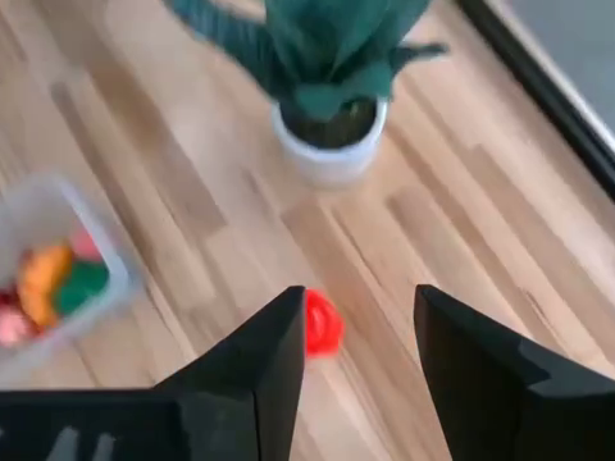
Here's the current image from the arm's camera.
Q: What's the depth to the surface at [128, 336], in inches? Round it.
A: 15 in
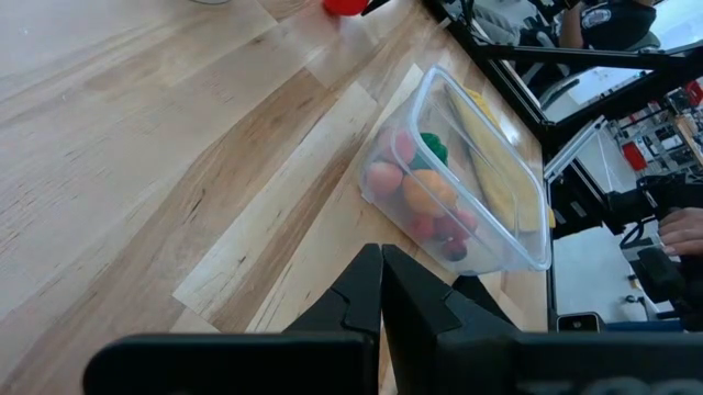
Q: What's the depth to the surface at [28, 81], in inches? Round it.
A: 7 in
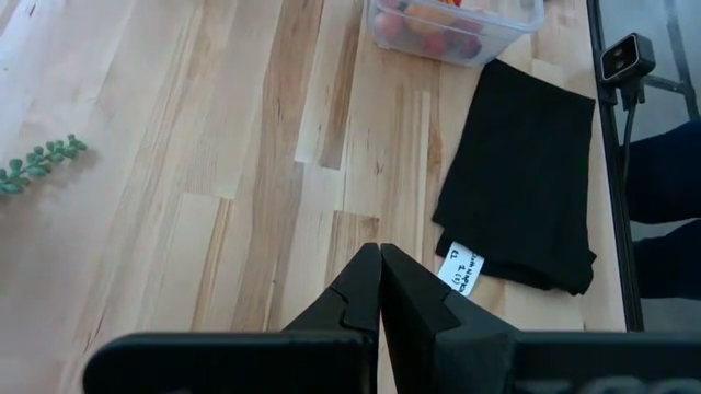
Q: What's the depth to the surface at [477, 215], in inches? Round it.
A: 14 in
